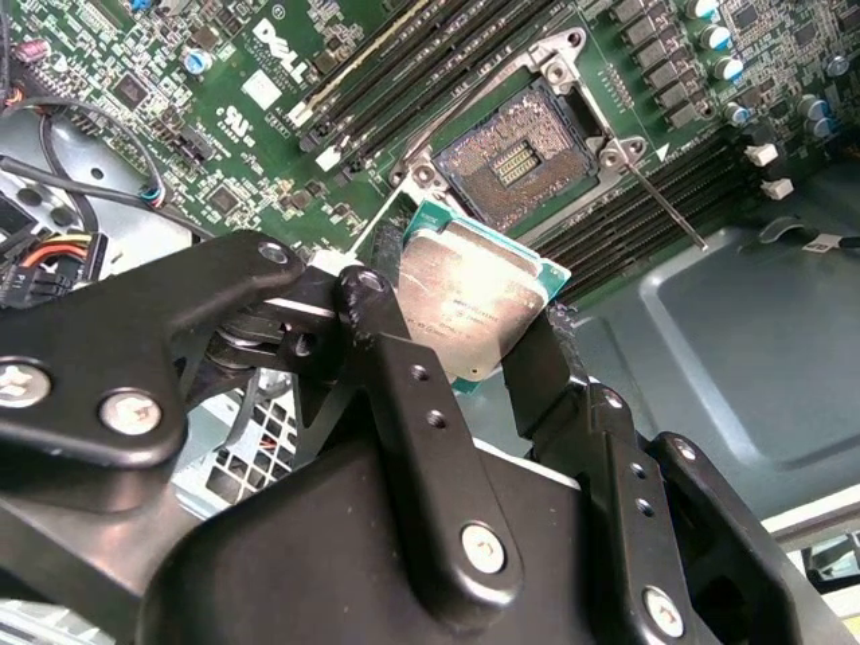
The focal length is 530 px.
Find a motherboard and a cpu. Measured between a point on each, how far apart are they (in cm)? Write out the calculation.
Motherboard: at (230, 161), depth ≈ 24.7 cm
Cpu: at (470, 303), depth ≈ 14.5 cm
Offset across the image ≈ 12.5 cm
Depth offset = 24.7 − 14.5 = 10.2 cm
Total distance = √(offset across the image² + depth offset²) = √(12.5² + 10.2²) = 16.1 cm
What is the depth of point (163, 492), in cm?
6.6
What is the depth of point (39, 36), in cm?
21.7
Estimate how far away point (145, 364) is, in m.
0.070
